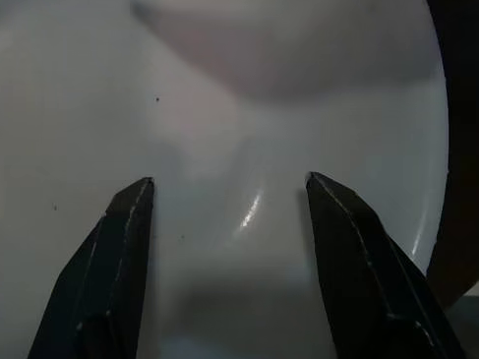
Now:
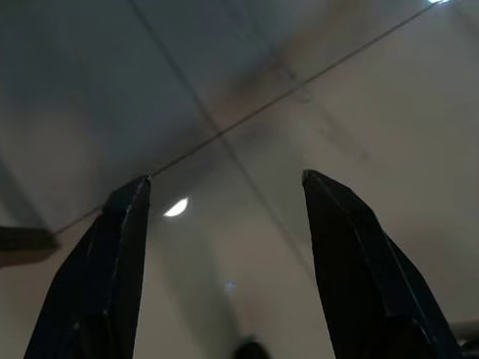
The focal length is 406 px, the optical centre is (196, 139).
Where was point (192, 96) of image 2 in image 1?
hidden
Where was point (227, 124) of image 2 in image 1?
hidden
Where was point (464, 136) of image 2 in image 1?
out of view
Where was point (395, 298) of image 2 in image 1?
on the gripper
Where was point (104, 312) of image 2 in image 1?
on the gripper
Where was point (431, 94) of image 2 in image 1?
out of view
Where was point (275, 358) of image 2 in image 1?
out of view
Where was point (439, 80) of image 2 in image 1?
out of view
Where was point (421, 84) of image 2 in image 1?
out of view
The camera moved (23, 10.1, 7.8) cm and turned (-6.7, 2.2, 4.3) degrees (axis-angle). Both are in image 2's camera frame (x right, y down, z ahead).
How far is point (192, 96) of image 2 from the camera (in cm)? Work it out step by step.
In image 1: hidden, so can't triangulate
Depth ≈ 75.0 cm
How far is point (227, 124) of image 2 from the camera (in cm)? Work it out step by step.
In image 1: hidden, so can't triangulate
Depth ≈ 72.9 cm
